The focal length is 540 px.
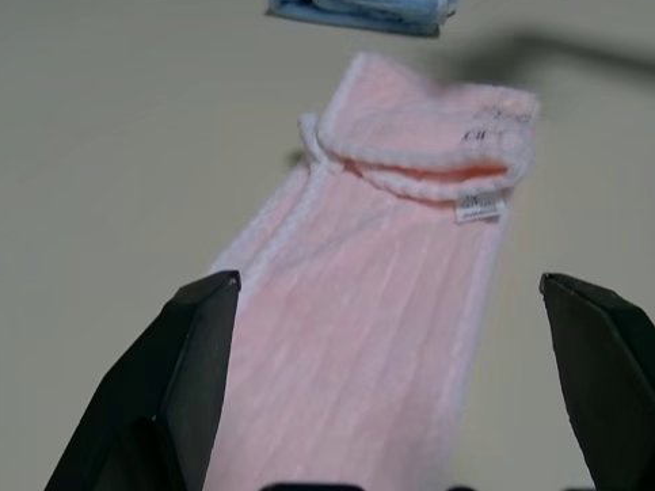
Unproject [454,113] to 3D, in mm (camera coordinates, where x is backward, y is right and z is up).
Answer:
(-341, 82, 85)

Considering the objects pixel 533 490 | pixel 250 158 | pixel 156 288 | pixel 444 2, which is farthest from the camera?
pixel 444 2

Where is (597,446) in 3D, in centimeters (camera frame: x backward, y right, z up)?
(-9.1, 4.6, -3.5)

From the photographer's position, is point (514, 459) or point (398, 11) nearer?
point (514, 459)

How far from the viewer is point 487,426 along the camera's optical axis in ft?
0.674

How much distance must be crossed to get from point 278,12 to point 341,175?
11.54 inches

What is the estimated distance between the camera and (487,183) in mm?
292

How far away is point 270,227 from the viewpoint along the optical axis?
0.288 meters

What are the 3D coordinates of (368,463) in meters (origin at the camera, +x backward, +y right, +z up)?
(-0.193, 0.015, -0.078)

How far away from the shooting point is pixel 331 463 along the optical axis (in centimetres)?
19.4

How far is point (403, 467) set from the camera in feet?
0.627

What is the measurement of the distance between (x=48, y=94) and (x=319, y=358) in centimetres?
32.4

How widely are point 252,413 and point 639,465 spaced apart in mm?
155

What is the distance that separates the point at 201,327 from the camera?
0.308ft

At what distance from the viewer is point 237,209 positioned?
305 mm

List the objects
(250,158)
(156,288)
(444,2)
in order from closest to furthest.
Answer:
(156,288), (250,158), (444,2)

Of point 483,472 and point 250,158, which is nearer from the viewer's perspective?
point 483,472

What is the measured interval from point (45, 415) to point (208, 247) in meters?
0.106

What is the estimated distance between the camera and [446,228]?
0.282 metres

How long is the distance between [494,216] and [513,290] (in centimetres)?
5.2

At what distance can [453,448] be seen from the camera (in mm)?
199
